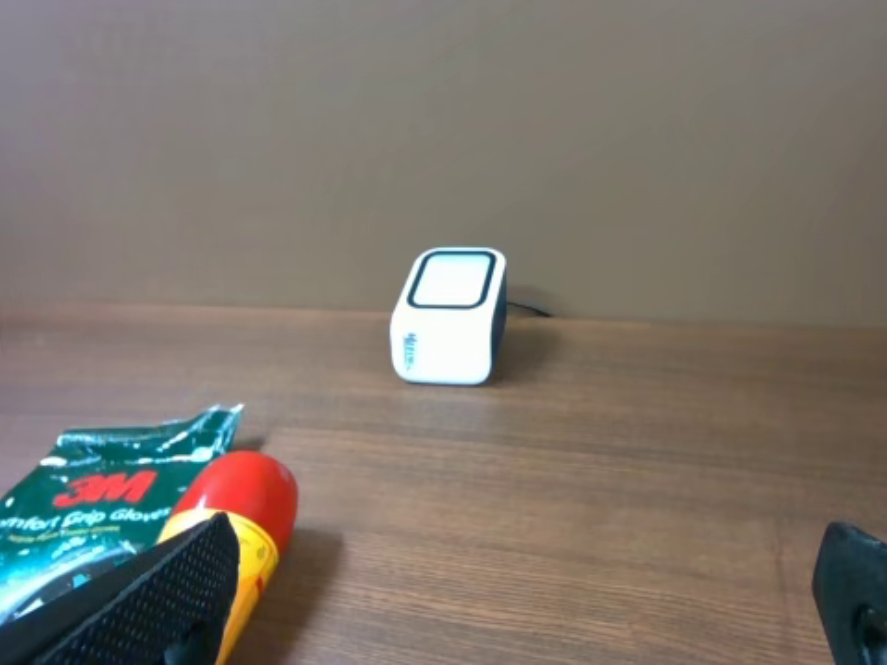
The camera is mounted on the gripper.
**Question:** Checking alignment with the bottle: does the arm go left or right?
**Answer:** left

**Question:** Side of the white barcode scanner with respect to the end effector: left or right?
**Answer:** left

